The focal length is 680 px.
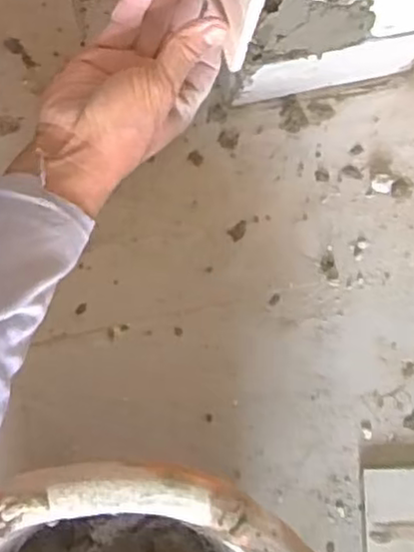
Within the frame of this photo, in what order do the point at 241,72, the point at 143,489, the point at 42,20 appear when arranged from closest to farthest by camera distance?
the point at 143,489 → the point at 241,72 → the point at 42,20

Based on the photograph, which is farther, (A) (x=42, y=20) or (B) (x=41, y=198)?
(A) (x=42, y=20)

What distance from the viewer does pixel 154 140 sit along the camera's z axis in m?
0.400

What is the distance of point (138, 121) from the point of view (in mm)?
385

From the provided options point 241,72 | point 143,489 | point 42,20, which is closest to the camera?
point 143,489

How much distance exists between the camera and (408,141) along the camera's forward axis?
537mm

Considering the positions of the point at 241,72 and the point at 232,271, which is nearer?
the point at 241,72

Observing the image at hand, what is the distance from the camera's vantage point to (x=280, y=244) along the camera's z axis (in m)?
0.523

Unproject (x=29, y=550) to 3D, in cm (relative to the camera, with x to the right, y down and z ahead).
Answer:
(-11.3, 17.0, 44.6)

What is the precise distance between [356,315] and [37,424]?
0.812 ft

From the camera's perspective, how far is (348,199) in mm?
529

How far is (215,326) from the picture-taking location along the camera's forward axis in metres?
0.518

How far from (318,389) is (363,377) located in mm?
34

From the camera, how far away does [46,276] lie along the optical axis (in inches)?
14.05

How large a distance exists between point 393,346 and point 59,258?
0.904ft

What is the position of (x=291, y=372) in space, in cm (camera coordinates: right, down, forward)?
(6.1, 6.9, 52.0)

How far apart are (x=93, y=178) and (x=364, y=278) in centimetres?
23.9

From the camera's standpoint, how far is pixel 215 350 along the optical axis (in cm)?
51.7

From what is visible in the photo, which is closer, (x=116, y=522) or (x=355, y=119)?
(x=116, y=522)

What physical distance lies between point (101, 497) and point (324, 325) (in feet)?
0.780

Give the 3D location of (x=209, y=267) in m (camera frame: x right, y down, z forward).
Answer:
(0.002, -0.008, 0.518)

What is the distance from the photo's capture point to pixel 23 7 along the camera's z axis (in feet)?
1.669

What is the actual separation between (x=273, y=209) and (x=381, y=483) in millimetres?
207
